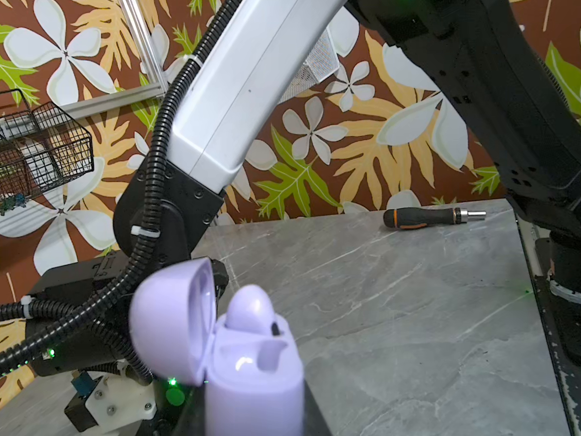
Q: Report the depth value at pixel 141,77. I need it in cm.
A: Pixel 141,77 sits about 84.7 cm away.
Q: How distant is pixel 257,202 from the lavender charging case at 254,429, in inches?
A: Around 34.9 in, point to point.
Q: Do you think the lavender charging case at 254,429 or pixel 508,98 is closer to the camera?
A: the lavender charging case at 254,429
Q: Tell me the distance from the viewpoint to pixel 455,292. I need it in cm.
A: Somewhere near 47.1 cm.
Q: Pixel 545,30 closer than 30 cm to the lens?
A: nope
